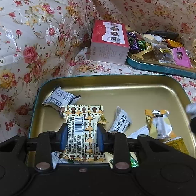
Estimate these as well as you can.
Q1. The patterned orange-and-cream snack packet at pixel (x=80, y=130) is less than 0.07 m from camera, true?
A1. No

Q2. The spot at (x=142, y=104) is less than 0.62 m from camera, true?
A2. Yes

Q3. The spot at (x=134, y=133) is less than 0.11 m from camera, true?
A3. No

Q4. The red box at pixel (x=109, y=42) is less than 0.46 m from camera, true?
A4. Yes

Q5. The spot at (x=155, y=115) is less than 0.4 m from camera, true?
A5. Yes

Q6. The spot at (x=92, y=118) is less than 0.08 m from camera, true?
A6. No

